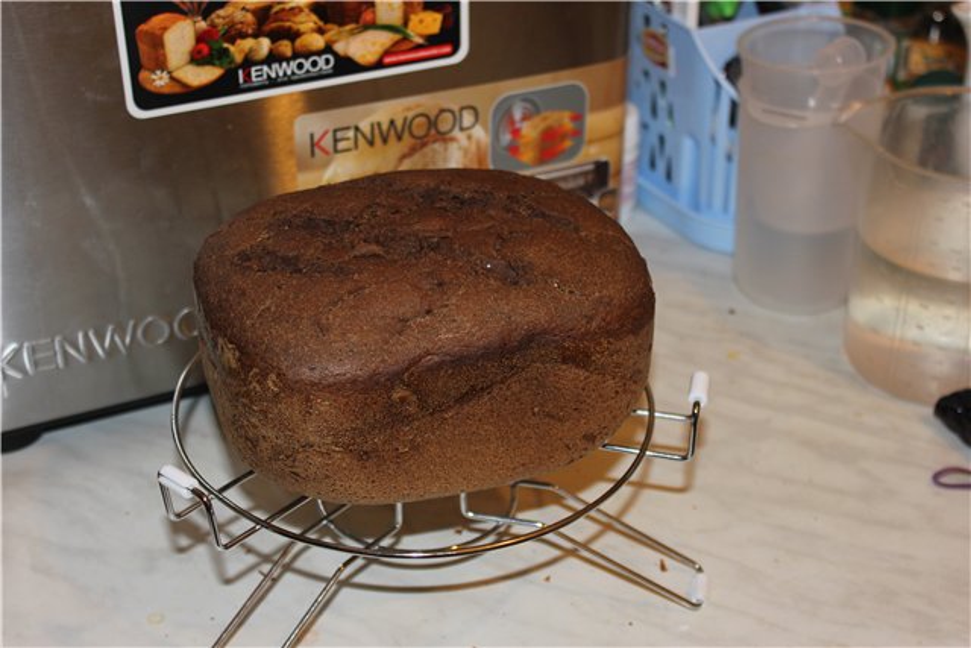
Which is physically bigger? the loaf of bread at (422, 334) or the clear plastic cup at (800, 157) That would be the loaf of bread.
What's farther from the viewpoint: the printed label at (475, 134) or the loaf of bread at (422, 334)? I'd go with the printed label.
Give an estimate of the distance between the printed label at (475, 134) and the clear plastic cup at (800, 157). In cm, please. approx 16.1 centimetres
What depth does the camera see the clear plastic cup at (800, 157) at, in cm? The camera is 88.0 centimetres from the clear plastic cup at (800, 157).
